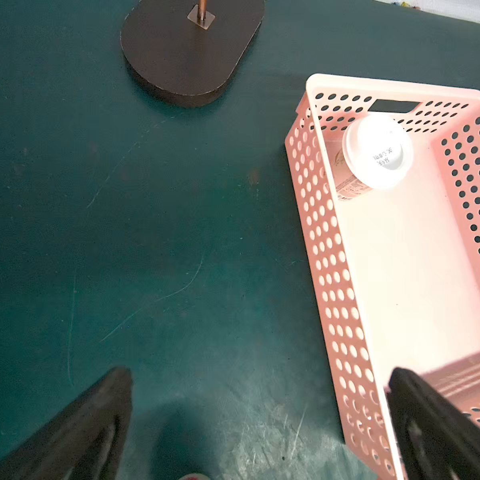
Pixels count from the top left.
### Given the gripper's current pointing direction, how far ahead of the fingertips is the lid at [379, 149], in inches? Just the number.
8

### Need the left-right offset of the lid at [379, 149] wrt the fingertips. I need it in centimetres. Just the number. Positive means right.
+12

